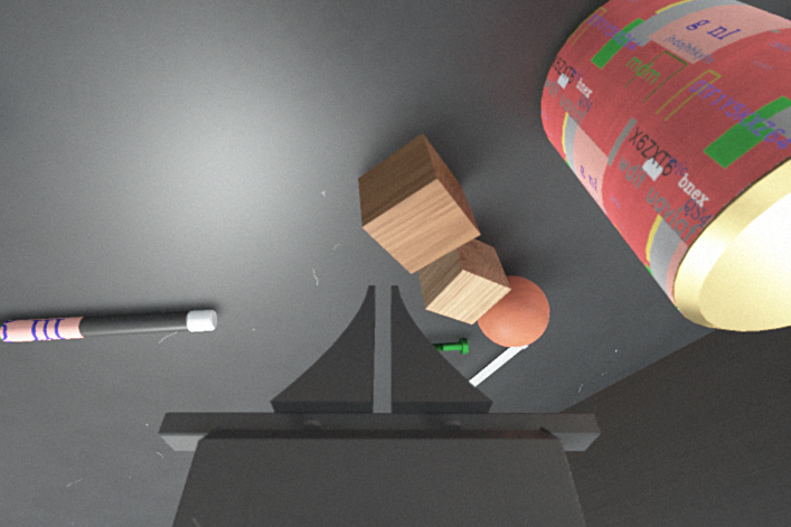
how far the bolt from gripper fingers
[meters] Roughly is fine. Just the number.
Answer:
0.17
Determine the left-right offset of the cube @ x=463, y=282 from the fingertips. [meters] Roughly is fine. Just the number. Use signs: + is right.
Answer:
+0.04
What's the camera's distance to the ball? [meters] Roughly is fine. Just the number.
Answer:
0.23
Which is the shorter reach from the fingertips, the marker or the can?
Answer:
can
left or right to line up w/ the block @ x=415, y=206?
Answer:
right
